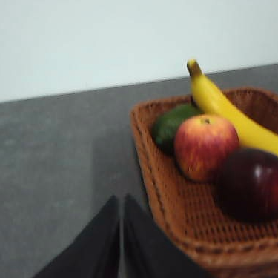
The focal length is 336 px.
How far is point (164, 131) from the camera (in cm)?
41.0
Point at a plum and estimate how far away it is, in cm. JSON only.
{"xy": [253, 184], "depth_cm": 28.5}
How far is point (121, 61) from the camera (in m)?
0.73
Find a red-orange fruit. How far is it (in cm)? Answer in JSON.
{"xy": [206, 147], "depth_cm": 34.1}
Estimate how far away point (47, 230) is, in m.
0.35
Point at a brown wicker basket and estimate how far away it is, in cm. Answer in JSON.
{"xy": [191, 224], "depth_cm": 31.6}
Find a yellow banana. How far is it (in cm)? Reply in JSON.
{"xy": [243, 124], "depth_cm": 39.6}
